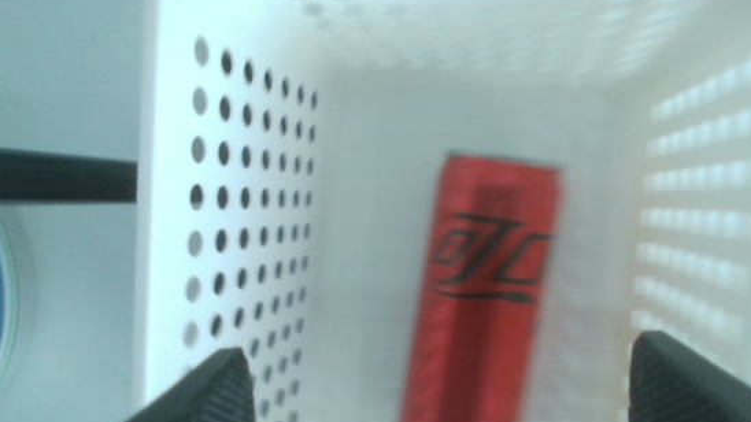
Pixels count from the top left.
(1) With the camera turned upside down around its lens axis, which side of the dustbin seen at x=224, y=258 would the dropped red can seen at x=485, y=330 be on, right or left?
Solution: left
(2) Would a coin placed midway between the dropped red can seen at x=485, y=330 and the dustbin seen at x=224, y=258 be on the left of the dustbin seen at x=224, y=258 in the photo?
Solution: no
